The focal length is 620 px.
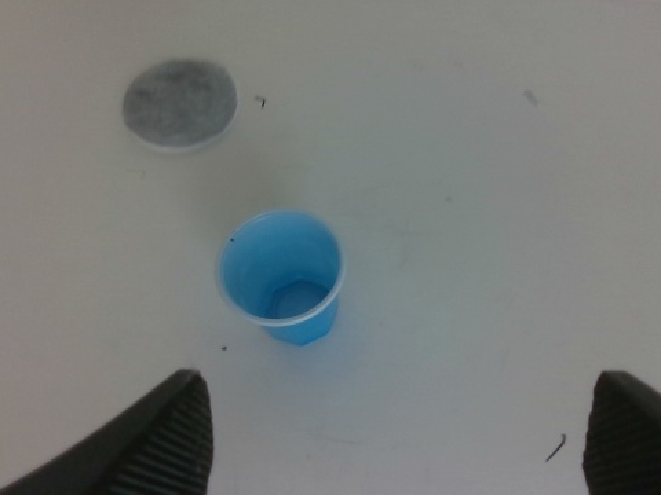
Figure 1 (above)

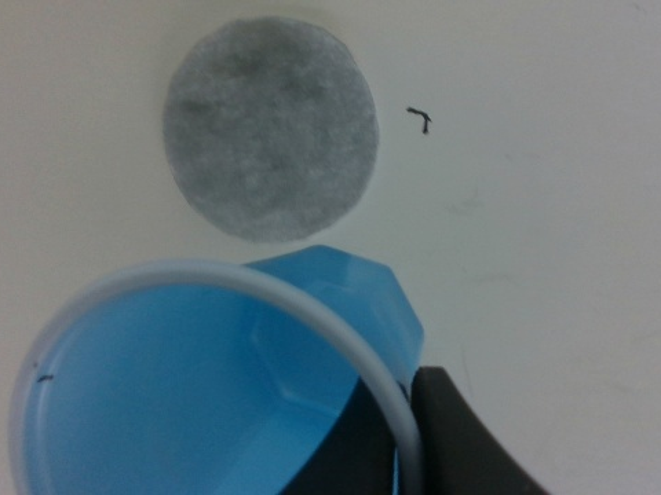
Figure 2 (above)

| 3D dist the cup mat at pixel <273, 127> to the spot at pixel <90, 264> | 4 inches |
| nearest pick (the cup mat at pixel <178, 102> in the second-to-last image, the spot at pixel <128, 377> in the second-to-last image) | The spot at pixel <128, 377> in the second-to-last image |
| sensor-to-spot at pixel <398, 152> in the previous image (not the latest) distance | 18 inches |
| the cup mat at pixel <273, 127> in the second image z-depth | 10 inches |
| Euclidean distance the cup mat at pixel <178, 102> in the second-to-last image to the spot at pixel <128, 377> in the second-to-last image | 8 inches |
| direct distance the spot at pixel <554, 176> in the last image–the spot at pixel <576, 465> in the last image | 5 inches |
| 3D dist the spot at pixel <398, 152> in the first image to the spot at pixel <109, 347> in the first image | 9 inches |
